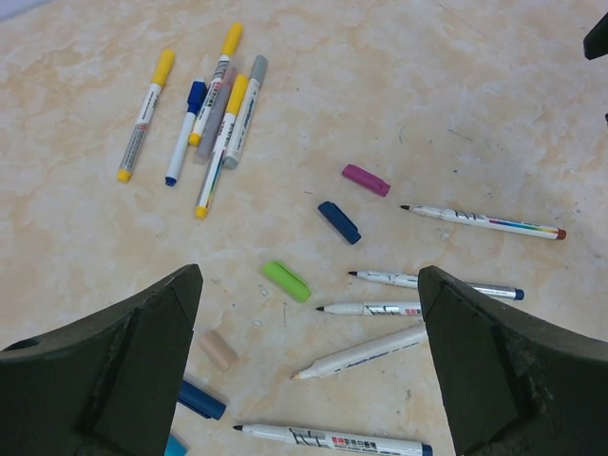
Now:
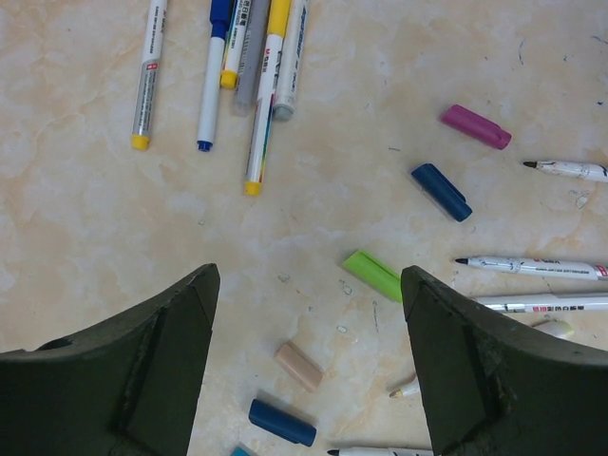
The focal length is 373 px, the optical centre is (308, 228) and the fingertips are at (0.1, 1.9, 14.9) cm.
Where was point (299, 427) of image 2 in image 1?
[212, 402]
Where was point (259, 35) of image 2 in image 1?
[220, 113]
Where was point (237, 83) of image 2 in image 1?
[199, 141]
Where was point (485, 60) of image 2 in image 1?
[376, 139]
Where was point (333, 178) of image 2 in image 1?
[262, 209]
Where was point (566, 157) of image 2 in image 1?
[432, 205]
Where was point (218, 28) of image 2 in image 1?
[192, 107]
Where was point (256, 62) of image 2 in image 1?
[216, 129]
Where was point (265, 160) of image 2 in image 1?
[213, 193]
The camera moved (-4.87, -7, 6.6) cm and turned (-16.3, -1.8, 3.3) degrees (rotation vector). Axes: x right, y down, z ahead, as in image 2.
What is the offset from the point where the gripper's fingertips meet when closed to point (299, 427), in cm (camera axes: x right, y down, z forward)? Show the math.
Match in image 1: (212, 402)
Lens distortion: small
Corrected for the turn = (212, 402) rotated by (16.3, 1.8, -3.3) degrees = (238, 289)
Shift in y = 289 - 427 = -138 px
Pixels from centre = 289 - 228 = 61 px
Depth = (focal length * move down - pixels from centre * move ahead) / shift = (373 * (-7) - 61 * 6.6) / (-138) = (-2611 - 402.6) / (-138) = -3013.6 / (-138) = 21.8 cm
Right of the camera = (x - centre x) * depth / focal length = (299 - 308) * 21.8 / 373 = -0.5 cm
Down from the camera = (y - centre y) * depth / focal length = (427 - 228) * 21.8 / 373 = 11.6 cm
From the fingertips = (right, down, depth) - fingertips = (-0.5, 11.6, 21.8) - (0.1, 1.9, 14.9) = (-0.6, 9.7, 6.9) cm
Between the fingers? no
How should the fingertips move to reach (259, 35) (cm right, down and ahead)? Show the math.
Match in image 1: (220, 113)
Lens distortion: small
Corrected for the turn = (220, 113) rotated by (16.3, 1.8, -3.3) degrees = (210, -11)
Shift in x = 210 - 259 = -49 px
Pixels from centre = 210 - 308 = -98 px
Depth = (focal length * move right - pixels from centre * move ahead) / shift = (373 * (-4.87) - (-98) * 6.6) / (-49) = (-1816.51 - (-646.8)) / (-49) = -1169.71 / (-49) = 23.9 cm
Right of the camera = (x - centre x) * depth / focal length = (259 - 308) * 23.9 / 373 = -3.1 cm
Down from the camera = (y - centre y) * depth / focal length = (35 - 228) * 23.9 / 373 = -12.4 cm
From the fingertips = (right, down, depth) - fingertips = (-3.1, -12.4, 23.9) - (0.1, 1.9, 14.9) = (-3.2, -14.3, 9.0) cm
Between the fingers? no
